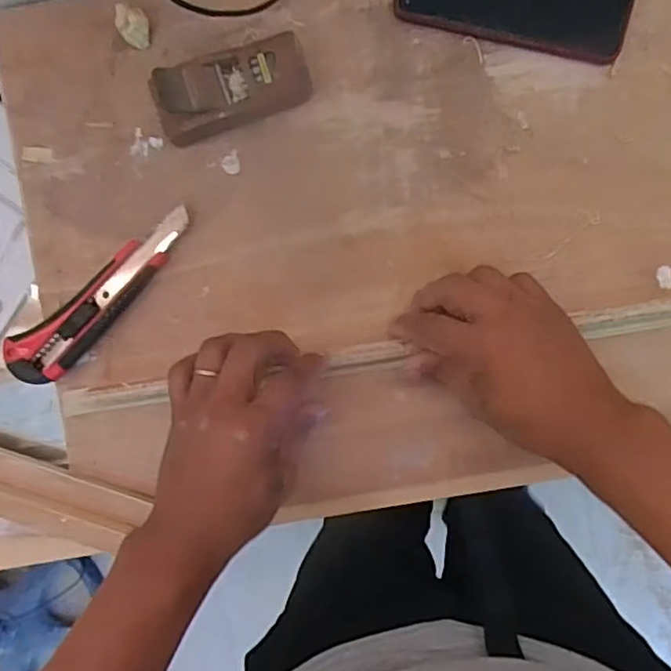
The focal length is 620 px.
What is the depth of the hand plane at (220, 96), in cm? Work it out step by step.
Edges: (157, 111), (306, 62)
Physical span across the line of sight: about 10.8 cm
Span in pixels = sqrt((306 - 157)^2 + (111 - 62)^2) = 157 px
Distance from the camera = focal length * physical span / span in pixels = 620 * 10.8 / 157 = 42.6 cm
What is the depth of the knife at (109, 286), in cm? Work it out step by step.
Edges: (4, 365), (188, 220)
Physical span across the line of sight: about 17.0 cm
Span in pixels = sqrt((188 - 4)^2 + (365 - 220)^2) = 234 px
Distance from the camera = focal length * physical span / span in pixels = 620 * 17.0 / 234 = 45.0 cm
